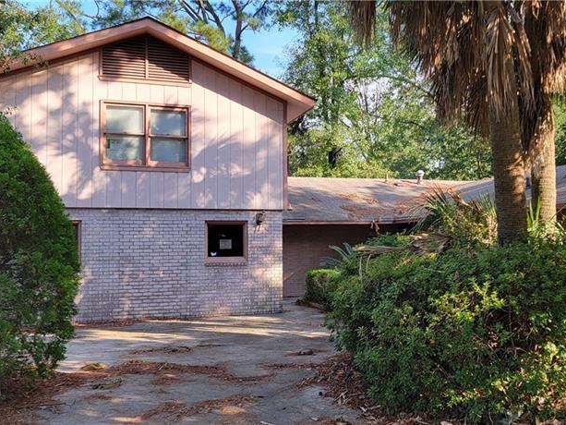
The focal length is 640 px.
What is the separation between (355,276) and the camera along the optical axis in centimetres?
816

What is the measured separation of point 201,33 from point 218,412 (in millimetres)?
25474

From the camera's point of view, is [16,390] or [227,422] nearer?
[227,422]

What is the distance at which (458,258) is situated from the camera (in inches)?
254

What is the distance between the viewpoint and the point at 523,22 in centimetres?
744

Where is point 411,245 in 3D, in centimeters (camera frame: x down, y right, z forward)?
(49, 193, 952)

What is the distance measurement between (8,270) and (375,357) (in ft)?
12.1

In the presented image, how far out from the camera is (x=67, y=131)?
1456 cm

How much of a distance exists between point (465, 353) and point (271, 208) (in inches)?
416

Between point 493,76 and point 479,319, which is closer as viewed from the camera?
point 479,319

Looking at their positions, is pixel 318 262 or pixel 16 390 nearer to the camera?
pixel 16 390

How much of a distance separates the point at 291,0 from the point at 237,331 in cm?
2369

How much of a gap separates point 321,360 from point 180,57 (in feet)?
29.5

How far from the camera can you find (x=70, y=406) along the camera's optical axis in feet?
21.5

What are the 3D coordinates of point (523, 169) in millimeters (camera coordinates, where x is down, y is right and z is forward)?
(-525, 2934, 7676)

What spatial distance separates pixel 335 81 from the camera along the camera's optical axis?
1225 inches

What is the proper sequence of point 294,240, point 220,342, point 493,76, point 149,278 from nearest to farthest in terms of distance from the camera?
point 493,76 → point 220,342 → point 149,278 → point 294,240

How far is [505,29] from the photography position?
6968 mm

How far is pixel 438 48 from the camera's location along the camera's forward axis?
8.49 m

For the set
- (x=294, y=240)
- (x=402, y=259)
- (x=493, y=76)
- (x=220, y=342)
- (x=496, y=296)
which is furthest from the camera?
(x=294, y=240)

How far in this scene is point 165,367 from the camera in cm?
868

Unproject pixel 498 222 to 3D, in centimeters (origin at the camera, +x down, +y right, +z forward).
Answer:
(11, 255, 745)

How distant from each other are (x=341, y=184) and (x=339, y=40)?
953 cm
